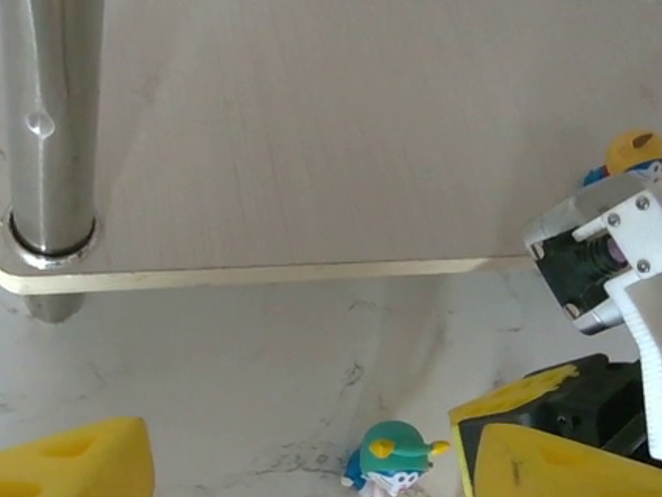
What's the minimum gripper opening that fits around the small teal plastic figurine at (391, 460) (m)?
0.027 m
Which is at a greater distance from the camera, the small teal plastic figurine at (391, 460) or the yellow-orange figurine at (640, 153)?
the yellow-orange figurine
